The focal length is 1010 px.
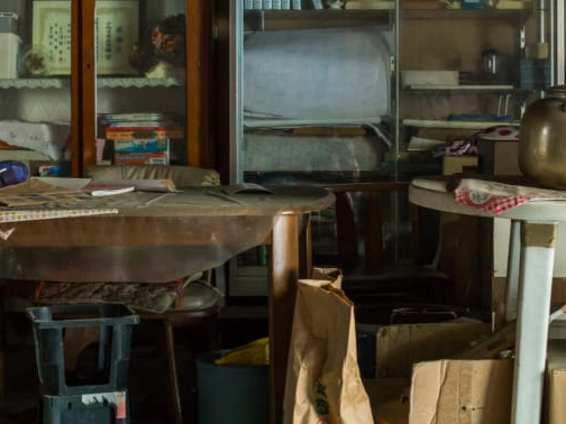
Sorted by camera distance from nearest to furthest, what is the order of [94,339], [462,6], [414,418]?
[414,418]
[94,339]
[462,6]

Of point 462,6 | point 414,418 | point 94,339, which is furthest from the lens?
point 462,6

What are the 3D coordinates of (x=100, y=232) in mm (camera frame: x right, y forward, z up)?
(-417, 2365, -45)

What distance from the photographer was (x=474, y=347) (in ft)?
7.64

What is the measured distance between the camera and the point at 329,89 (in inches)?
164

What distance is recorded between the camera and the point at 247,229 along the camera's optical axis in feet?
7.78

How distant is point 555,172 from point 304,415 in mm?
763

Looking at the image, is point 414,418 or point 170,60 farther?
point 170,60

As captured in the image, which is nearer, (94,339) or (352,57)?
(94,339)

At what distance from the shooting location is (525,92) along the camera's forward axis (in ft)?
13.6

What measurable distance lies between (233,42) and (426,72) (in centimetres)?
81

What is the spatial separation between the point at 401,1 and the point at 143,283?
1952 millimetres

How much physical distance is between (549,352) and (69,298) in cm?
136

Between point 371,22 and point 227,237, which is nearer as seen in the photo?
point 227,237

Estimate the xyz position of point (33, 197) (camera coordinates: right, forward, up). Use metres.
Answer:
(-0.61, 2.53, 0.04)

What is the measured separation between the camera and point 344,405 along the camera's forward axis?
7.19 ft

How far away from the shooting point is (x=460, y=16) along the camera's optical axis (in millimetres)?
4288

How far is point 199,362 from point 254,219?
43 centimetres

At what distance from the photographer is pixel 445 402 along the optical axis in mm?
2176

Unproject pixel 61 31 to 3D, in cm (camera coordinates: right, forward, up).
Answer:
(-91, 420, 75)

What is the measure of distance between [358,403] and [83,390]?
668 mm

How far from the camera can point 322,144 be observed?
4.18 meters

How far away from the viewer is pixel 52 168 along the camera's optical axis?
422 centimetres
